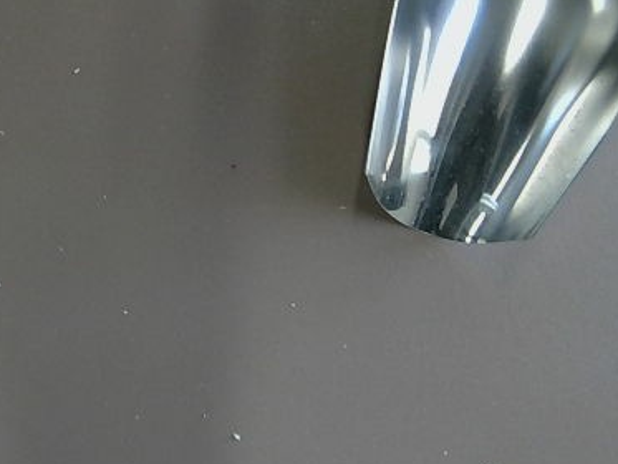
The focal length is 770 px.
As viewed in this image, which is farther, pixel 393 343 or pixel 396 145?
pixel 393 343

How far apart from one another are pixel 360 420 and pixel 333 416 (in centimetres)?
1.1

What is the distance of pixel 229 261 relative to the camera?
0.315 metres

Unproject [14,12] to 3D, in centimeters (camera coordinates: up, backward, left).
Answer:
(9.2, -30.8, 12.4)

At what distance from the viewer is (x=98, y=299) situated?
0.313 m

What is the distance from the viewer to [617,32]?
0.288 m

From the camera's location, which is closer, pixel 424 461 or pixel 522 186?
pixel 522 186

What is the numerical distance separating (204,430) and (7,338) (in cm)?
9.0

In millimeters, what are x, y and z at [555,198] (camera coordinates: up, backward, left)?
(13, -295, -91)

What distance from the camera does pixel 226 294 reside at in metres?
0.315

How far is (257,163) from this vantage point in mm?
314

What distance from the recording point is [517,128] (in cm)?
29.4

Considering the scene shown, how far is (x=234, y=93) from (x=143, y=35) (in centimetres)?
4.6

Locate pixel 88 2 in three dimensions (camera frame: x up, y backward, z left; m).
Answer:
(0.096, -0.309, 0.092)

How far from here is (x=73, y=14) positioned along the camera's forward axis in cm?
30.9

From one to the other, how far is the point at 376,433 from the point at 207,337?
78 millimetres

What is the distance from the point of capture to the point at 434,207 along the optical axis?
1.000ft

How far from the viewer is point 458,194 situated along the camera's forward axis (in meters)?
0.301

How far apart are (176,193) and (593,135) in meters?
0.161

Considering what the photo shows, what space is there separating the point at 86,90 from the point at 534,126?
0.178m
